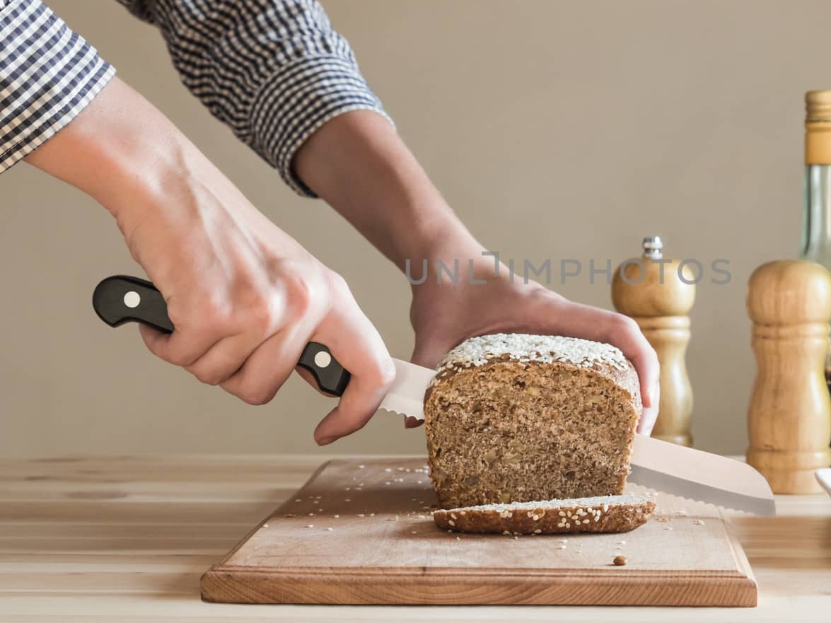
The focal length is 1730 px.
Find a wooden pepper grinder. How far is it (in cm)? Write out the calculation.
Pixel: (790, 372)
Edges: (790, 261), (790, 492)
Size in pixels = 492 − 261 = 231 px
Physical size ≈ 12.7 cm
Distance from the camera = focal length × physical size / size in pixels = 1730 × 12.7 / 231 = 95.1 cm
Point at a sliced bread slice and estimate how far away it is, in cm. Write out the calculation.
Pixel: (550, 515)
Edges: (433, 519), (654, 508)
Size in pixels = √((654 − 433)² + (519 − 508)²) = 221 px
Physical size ≈ 10.5 cm
Distance from the camera = focal length × physical size / size in pixels = 1730 × 10.5 / 221 = 82.2 cm
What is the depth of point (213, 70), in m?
1.059
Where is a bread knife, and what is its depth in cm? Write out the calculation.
Pixel: (414, 383)
Edges: (97, 293), (771, 496)
Size in pixels = √((771 − 97)² + (496 − 293)²) = 704 px
Physical size ≈ 35.4 cm
Distance from the camera = focal length × physical size / size in pixels = 1730 × 35.4 / 704 = 87.0 cm
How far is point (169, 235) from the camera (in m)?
0.784
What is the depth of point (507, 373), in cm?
86.5
